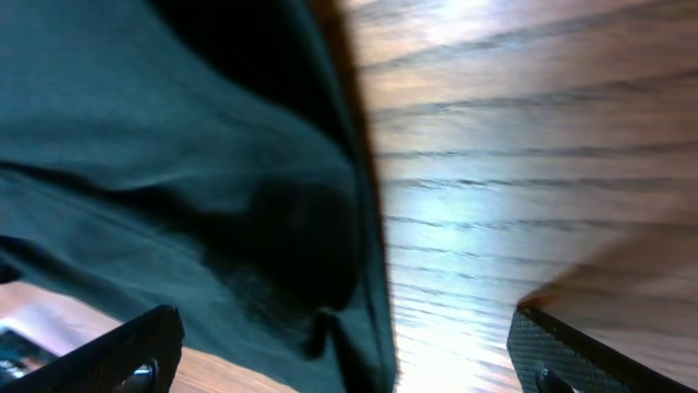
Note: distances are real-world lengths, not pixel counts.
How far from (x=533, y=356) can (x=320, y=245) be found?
0.06 m

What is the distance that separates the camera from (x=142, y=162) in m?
0.12

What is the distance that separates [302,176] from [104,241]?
0.418 feet

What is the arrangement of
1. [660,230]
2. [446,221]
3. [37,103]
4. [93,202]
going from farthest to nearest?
[93,202]
[37,103]
[446,221]
[660,230]

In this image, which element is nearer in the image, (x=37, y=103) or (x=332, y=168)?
(x=332, y=168)

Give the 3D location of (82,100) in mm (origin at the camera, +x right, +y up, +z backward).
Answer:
(-88, 32, -118)

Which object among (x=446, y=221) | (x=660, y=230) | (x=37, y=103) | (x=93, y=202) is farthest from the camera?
(x=93, y=202)

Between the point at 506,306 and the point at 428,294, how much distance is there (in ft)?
0.07

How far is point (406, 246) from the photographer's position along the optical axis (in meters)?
0.10

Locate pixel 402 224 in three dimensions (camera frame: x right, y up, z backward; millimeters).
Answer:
(15, -8, -96)

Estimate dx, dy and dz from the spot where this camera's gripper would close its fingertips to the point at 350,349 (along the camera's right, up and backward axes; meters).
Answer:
(0.002, -0.027, -0.046)

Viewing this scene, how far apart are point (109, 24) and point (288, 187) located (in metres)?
0.07

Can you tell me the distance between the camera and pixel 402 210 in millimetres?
93

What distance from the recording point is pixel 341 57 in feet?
0.25

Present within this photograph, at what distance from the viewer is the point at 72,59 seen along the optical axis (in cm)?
10.9

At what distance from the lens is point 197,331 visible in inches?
7.39

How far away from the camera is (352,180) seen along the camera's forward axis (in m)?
0.09

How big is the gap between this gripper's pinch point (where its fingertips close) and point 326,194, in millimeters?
36

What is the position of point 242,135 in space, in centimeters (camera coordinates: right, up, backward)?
(-2.8, 1.6, -9.7)

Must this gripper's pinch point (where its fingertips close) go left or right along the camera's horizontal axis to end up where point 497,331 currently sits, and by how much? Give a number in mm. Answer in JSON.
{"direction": "right", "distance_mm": 45}

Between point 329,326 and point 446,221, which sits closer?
point 446,221

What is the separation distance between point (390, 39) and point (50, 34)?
0.11m

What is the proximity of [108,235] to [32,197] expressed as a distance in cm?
5.2

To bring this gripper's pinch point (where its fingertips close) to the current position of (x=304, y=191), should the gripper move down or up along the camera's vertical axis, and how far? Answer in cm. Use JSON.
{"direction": "up", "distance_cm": 3.6}

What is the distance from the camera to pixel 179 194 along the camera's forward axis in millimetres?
127

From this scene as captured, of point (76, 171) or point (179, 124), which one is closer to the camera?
point (179, 124)

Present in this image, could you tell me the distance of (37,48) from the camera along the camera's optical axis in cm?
11.2
